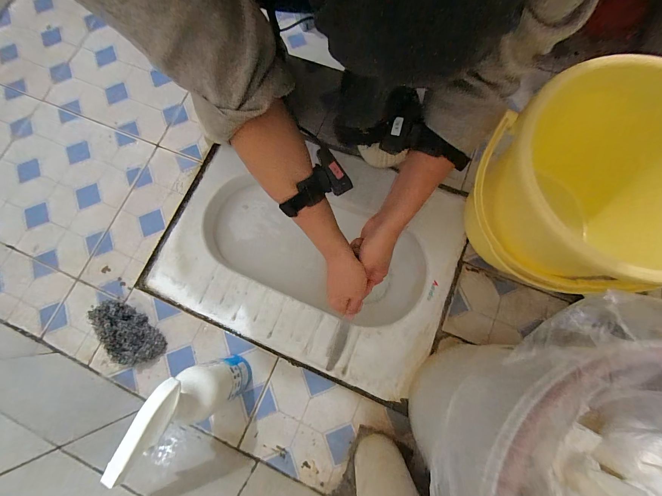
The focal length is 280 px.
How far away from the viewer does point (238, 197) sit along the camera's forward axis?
1.950 feet

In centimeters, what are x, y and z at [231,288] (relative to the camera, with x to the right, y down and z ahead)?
(-18.1, 7.5, 51.6)

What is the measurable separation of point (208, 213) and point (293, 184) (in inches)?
10.83

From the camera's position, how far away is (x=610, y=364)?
7.11 inches

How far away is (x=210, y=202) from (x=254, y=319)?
24.9 cm

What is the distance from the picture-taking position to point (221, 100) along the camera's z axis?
0.28 meters

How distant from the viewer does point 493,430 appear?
19.2 cm

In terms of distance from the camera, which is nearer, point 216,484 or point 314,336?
point 216,484

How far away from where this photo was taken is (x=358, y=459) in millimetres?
404

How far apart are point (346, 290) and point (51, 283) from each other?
549 millimetres

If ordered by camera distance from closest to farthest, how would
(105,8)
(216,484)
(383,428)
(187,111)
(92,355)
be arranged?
(105,8) → (216,484) → (383,428) → (92,355) → (187,111)

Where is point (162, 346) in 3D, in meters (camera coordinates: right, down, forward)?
(-0.288, 0.169, 0.482)

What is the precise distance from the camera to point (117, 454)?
257mm

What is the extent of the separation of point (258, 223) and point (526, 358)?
523 millimetres

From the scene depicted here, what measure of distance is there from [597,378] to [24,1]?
1165mm

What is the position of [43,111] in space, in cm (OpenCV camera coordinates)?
(-60.2, -28.7, 59.1)

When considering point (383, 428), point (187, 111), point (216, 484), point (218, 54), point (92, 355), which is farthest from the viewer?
point (187, 111)

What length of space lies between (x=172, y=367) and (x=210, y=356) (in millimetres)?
66

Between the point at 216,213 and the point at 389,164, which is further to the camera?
the point at 216,213

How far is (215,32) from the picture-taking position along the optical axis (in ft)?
0.80

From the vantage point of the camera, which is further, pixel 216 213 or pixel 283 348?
pixel 216 213

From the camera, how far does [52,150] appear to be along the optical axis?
569 mm

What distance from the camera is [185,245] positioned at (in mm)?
533
